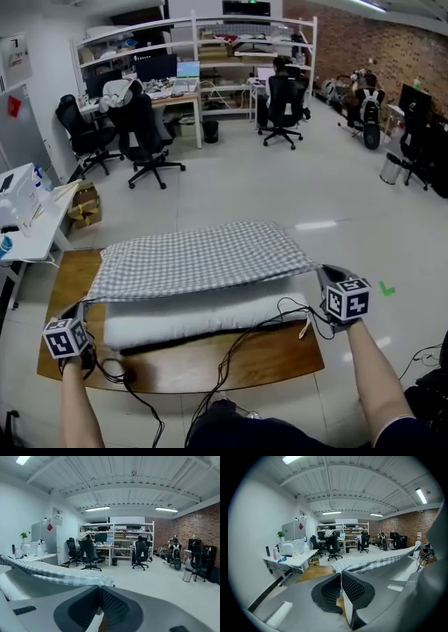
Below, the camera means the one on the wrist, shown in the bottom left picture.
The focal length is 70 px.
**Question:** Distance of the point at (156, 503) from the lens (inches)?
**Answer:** 121.2

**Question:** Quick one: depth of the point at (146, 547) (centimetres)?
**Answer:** 238.3

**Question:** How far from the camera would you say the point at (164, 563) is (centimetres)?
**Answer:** 305.1

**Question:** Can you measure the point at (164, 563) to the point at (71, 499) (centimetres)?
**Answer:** 517.7

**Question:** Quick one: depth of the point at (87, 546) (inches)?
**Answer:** 75.2

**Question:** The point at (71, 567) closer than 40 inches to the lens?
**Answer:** no

